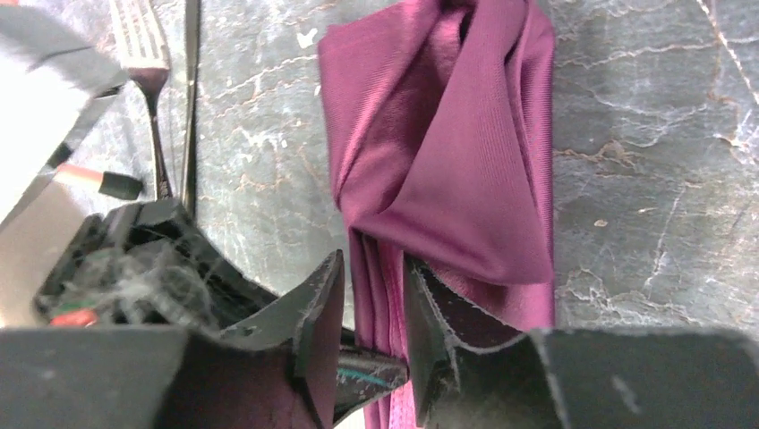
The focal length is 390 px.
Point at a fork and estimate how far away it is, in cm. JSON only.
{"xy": [138, 33], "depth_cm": 26.0}
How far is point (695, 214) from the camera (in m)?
0.11
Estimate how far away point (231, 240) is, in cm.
24.6
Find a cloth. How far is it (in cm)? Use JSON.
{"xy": [436, 67], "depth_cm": 13.0}
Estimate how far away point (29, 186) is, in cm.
8.4
